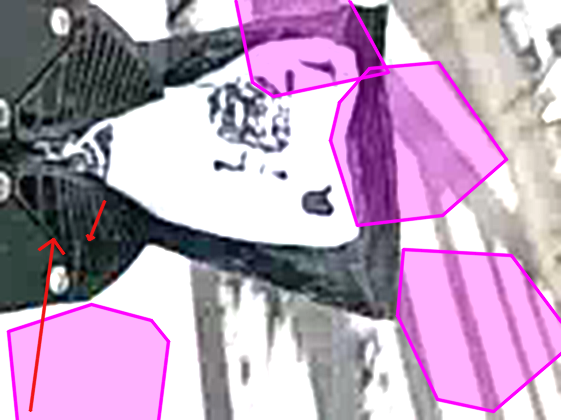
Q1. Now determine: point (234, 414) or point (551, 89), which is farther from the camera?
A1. point (551, 89)

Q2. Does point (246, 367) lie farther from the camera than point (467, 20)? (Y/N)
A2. N

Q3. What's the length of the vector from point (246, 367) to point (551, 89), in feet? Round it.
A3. approximately 19 feet

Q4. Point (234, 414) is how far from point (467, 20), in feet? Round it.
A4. approximately 19 feet

